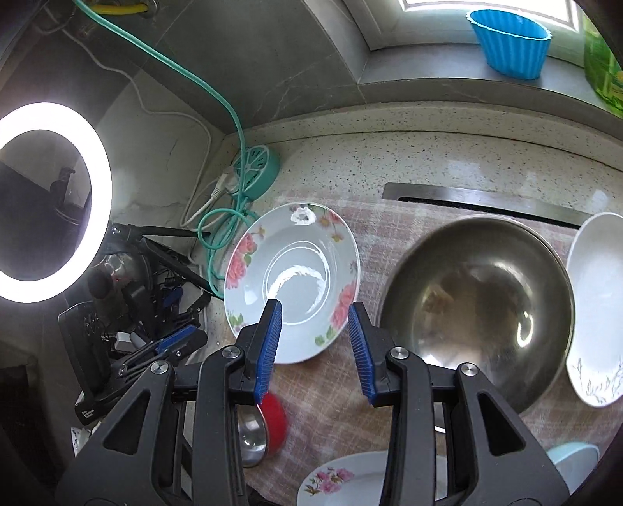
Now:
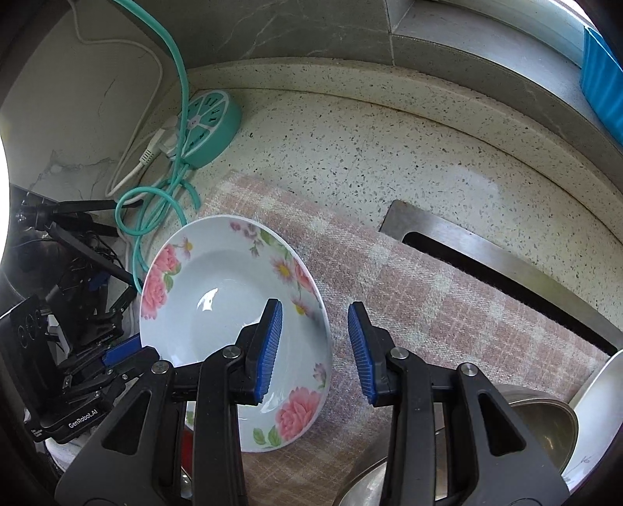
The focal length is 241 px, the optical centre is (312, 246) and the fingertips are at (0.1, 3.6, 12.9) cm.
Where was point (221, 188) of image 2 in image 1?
[278, 200]
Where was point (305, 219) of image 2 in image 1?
[333, 202]
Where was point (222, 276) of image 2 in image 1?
[286, 246]
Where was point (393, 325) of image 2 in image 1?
[398, 242]
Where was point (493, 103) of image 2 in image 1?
[429, 103]
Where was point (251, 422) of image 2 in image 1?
[312, 334]
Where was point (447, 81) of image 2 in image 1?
[398, 102]
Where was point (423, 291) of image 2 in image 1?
[409, 218]
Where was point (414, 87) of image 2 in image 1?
[381, 113]
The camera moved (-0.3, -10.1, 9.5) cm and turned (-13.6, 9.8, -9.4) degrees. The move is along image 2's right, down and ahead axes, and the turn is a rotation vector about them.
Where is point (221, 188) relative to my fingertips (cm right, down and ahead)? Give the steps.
Same point in image 1: (278, 200)
Lens distortion: small
With the camera's turn undone = (278, 200) rotated by (13.6, -9.8, 9.4) degrees = (244, 124)
Shift in y = 124 - 188 = -64 px
Pixels from centre = 124 - 246 = -122 px
Depth = (focal length · move down - pixels from centre · move ahead) / shift = (241 · (-10.1) - (-122) · 9.5) / (-64) = (-2434.1 - (-1159)) / (-64) = -1275.1 / (-64) = 19.9 cm
Right of the camera ≈ -8.0 cm
Down from the camera ≈ -5.1 cm
Offset = (right, down, depth) - fingertips = (-8.0, -5.1, 19.9) - (0.1, 3.6, 12.9) = (-8.1, -8.7, 7.0) cm
Is that point where the fingertips would close? no
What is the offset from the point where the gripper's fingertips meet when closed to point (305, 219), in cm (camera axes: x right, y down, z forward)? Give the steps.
Same point in image 1: (333, 202)
Lens distortion: small
With the camera's turn undone = (333, 202) rotated by (13.6, -9.8, 9.4) degrees = (304, 140)
Shift in y = 140 - 219 = -79 px
Pixels from centre = 140 - 246 = -106 px
Depth = (focal length · move down - pixels from centre · move ahead) / shift = (241 · (-10.1) - (-106) · 9.5) / (-79) = (-2434.1 - (-1007)) / (-79) = -1427.1 / (-79) = 18.1 cm
Right of the camera = (x - centre x) · depth / focal length = (305 - 312) · 18.1 / 241 = -0.5 cm
Down from the camera = (y - centre y) · depth / focal length = (219 - 246) · 18.1 / 241 = -2.0 cm
Offset = (right, down, depth) - fingertips = (-0.5, -2.0, 18.1) - (0.1, 3.6, 12.9) = (-0.6, -5.6, 5.2) cm
Is that point where the fingertips would close? no
